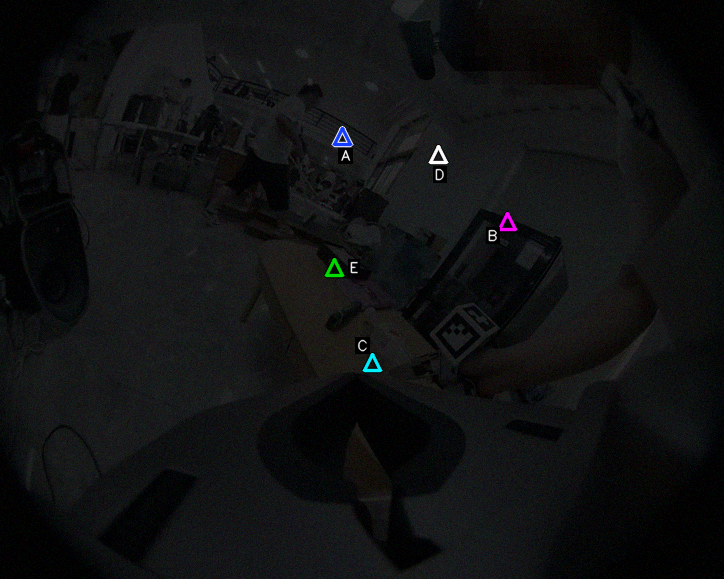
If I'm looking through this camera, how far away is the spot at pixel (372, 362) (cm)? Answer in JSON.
{"estimate_cm": 40.6}

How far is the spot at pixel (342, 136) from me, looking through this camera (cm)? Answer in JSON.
{"estimate_cm": 532.1}

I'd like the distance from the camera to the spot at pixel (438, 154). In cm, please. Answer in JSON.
{"estimate_cm": 234.5}

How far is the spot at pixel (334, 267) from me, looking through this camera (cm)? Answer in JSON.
{"estimate_cm": 73.6}

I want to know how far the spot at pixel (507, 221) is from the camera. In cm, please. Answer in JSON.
{"estimate_cm": 54.3}

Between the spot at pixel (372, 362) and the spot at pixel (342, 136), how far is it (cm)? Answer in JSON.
{"estimate_cm": 792.2}

